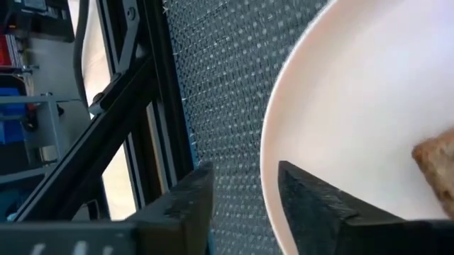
How far must the jaws travel forward to reach the level of the plate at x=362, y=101 in millimetres? A rough figure will do. Just the number.
Answer:
7
My fingers vs the brown toast slice: how far apart, left to right in millimetres? A rough figure will do.
Answer:
right 72
how far left right up down to get on the plate
Give it in millimetres. A rough figure will do.
Answer:
right 51; up 32
